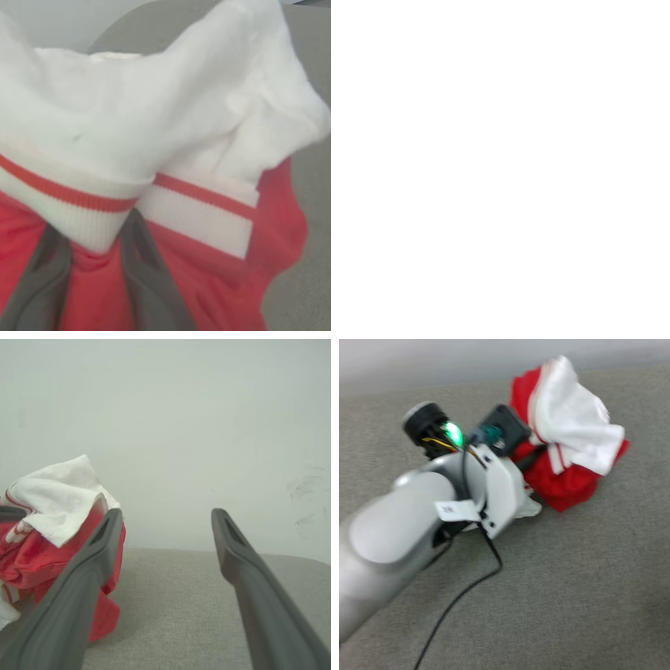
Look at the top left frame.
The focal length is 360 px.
point 324,317 or point 213,158 in front:
Point 213,158.
point 200,154 depth estimate:
11 cm.
point 226,121 depth estimate:
11 cm.
3D distance between point 283,71 and point 266,139:
3 cm.
